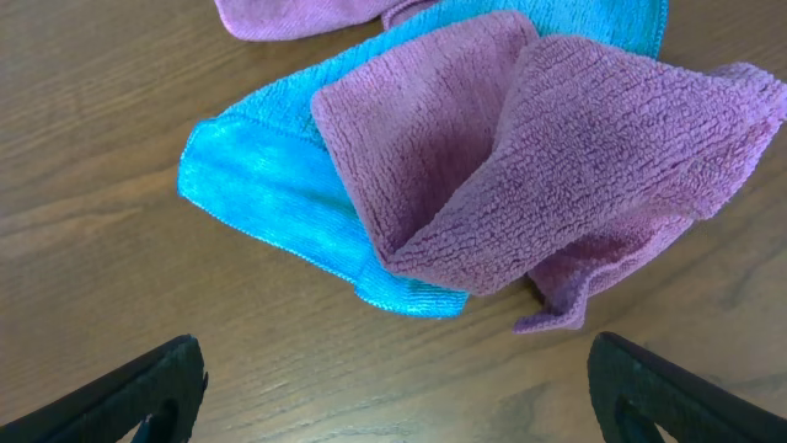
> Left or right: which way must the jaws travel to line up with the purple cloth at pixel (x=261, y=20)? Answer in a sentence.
The lateral correction needed for the purple cloth at pixel (x=261, y=20) is to the left.
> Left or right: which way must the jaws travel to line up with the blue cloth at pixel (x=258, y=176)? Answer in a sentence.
The lateral correction needed for the blue cloth at pixel (x=258, y=176) is to the left.
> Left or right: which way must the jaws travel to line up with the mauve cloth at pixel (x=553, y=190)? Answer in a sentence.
The lateral correction needed for the mauve cloth at pixel (x=553, y=190) is to the right.
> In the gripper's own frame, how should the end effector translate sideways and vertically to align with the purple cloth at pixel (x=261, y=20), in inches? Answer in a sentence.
To line the gripper up with the purple cloth at pixel (x=261, y=20) in its own frame, it should move 3.3 inches to the left and 3.2 inches up.
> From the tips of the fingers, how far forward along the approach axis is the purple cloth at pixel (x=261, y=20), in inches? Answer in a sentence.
Moving straight along its axis, the tool tip reaches the level of the purple cloth at pixel (x=261, y=20) after 8.2 inches.
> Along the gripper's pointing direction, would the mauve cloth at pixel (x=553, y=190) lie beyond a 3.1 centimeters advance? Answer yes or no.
Yes.
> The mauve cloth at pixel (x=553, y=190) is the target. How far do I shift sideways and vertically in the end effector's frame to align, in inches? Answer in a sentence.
In the end effector's frame, pointing the fingers straight at the mauve cloth at pixel (x=553, y=190) calls for a shift of 2.3 inches to the right and 0.8 inches up.
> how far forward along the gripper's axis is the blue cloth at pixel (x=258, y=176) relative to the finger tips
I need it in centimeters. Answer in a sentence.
The approach-axis offset between the TCP and the blue cloth at pixel (x=258, y=176) is 15.9 centimeters.
